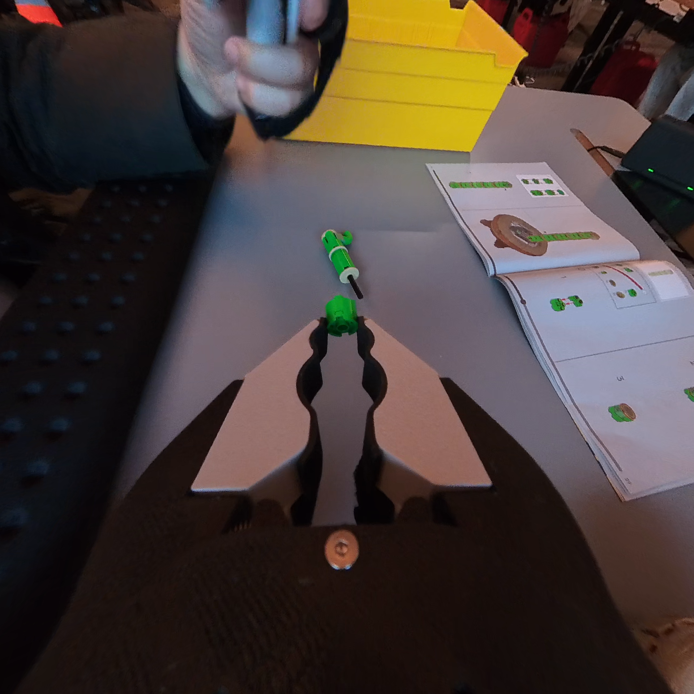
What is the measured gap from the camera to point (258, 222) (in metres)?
0.288

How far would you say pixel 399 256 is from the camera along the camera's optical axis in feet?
0.927

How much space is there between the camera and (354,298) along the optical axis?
25.1 centimetres

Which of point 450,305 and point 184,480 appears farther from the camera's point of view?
point 450,305

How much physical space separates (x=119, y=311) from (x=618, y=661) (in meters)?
0.257

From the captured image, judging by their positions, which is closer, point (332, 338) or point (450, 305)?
point (332, 338)

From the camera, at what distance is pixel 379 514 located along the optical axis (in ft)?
0.555

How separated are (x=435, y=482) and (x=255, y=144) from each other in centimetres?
43.0

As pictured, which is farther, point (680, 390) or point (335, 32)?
point (680, 390)

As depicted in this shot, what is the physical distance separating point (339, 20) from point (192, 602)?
25.4cm

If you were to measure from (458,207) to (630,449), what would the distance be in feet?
0.892

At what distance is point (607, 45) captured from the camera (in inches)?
79.78

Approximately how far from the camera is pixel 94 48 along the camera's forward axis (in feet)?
0.702

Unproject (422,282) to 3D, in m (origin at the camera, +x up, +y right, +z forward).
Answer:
(0.059, 0.070, 0.268)

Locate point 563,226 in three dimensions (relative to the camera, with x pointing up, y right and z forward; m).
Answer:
(0.134, 0.241, 0.324)

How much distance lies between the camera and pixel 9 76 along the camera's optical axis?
8.63 inches

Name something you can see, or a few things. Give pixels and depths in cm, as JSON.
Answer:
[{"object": "thin black axle", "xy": [355, 289], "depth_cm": 24.2}, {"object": "yellow bin", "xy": [413, 75], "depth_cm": 31.5}, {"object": "stem", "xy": [339, 256], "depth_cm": 25.3}, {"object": "grey worktop", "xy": [262, 225], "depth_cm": 28.7}]

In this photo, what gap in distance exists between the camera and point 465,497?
62 millimetres
